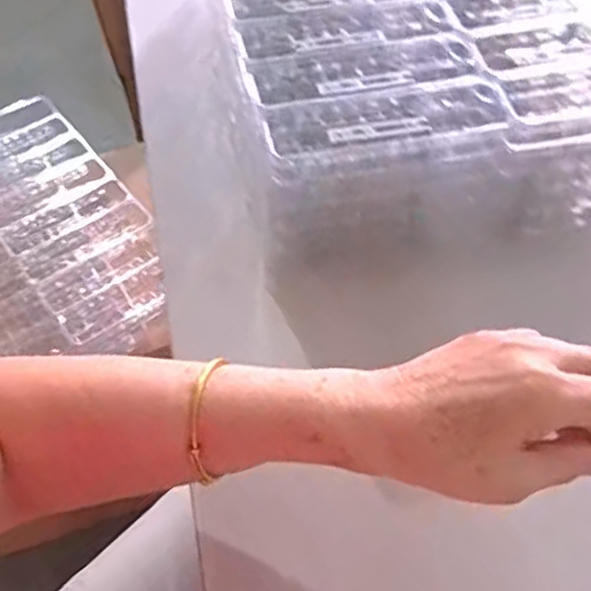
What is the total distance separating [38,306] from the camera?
0.848m

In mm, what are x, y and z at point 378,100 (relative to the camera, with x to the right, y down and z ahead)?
(59, -142, 524)

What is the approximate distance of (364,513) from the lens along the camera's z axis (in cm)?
46.4

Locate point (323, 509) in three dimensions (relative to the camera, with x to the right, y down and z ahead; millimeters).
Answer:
(17, 139, 464)

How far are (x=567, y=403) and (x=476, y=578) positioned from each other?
164mm

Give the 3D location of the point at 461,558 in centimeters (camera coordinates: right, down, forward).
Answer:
(10.2, 16.3, 45.0)

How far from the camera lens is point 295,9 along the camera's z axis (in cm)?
59.5

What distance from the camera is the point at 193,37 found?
0.729 metres

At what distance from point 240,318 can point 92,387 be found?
0.624ft

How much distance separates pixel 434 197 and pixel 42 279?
523mm

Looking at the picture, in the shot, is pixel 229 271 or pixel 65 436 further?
pixel 229 271

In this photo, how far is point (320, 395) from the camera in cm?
36.2

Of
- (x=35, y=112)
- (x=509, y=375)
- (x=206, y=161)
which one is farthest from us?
(x=35, y=112)

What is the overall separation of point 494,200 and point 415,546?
260mm

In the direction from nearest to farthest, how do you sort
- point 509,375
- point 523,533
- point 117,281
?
1. point 509,375
2. point 523,533
3. point 117,281

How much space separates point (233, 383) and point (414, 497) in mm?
164

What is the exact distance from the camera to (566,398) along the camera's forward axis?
337 mm

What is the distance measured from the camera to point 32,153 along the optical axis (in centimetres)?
100.7

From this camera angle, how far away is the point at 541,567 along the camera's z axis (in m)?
0.439

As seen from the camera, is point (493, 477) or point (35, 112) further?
point (35, 112)

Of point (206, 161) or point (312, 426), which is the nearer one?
point (312, 426)

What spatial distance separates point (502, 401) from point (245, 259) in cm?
28.8

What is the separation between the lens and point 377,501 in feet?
1.527
